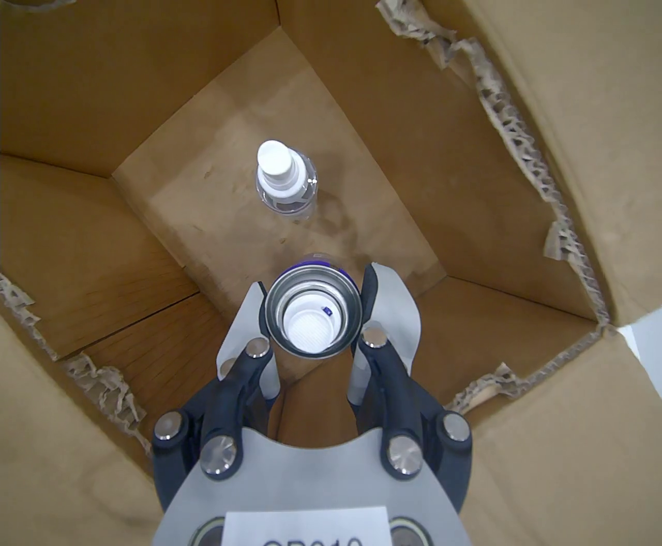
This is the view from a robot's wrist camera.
Edge to edge, the white cap @ (311, 319) spans 2 cm.
Out of the white label @ (352, 526) and the white cap @ (311, 319), the one further from the camera is the white cap.
The distance from the camera to the bottle @ (286, 177) comes out to 11 cm.
The real-world distance between the bottle @ (286, 177) and the white label @ (352, 526) is approximately 12 cm.
